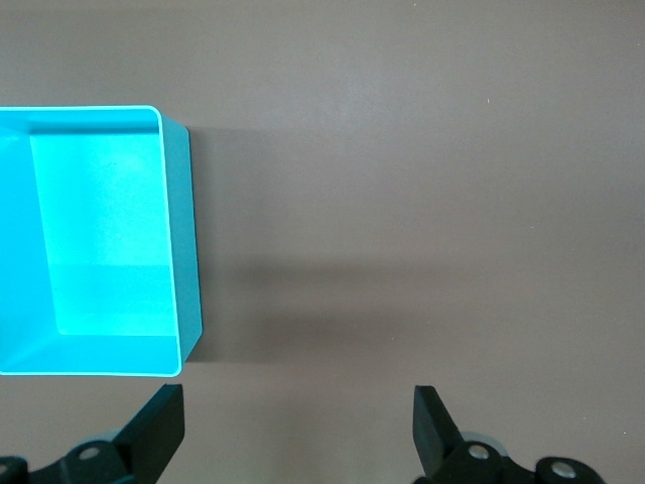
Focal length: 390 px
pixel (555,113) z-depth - 20 inches
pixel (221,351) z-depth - 23 inches
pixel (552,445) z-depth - 23 inches
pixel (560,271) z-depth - 21 inches
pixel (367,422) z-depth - 23 inches
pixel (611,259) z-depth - 21 inches
